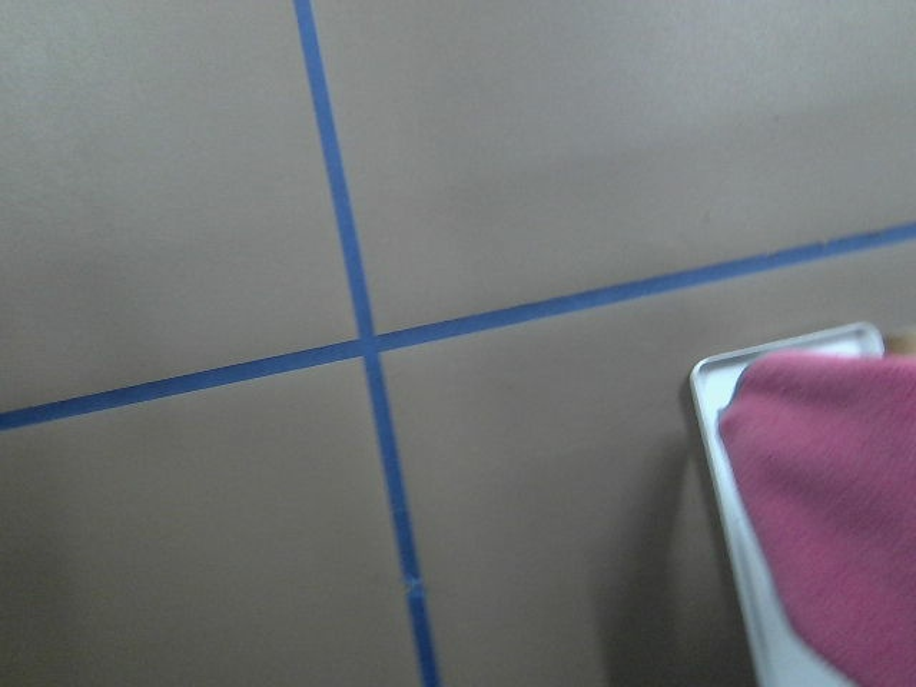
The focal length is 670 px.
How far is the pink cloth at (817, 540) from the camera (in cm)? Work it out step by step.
True size ≈ 12.1 cm
Edges: (817, 355), (817, 650)
Size in the image = 650 - 355 = 295 px
Depth = focal length * true size / size in the image = 670 * 12.1 / 295 = 27.5 cm
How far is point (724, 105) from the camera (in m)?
0.393
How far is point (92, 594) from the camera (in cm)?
36.5
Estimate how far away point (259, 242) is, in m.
0.384
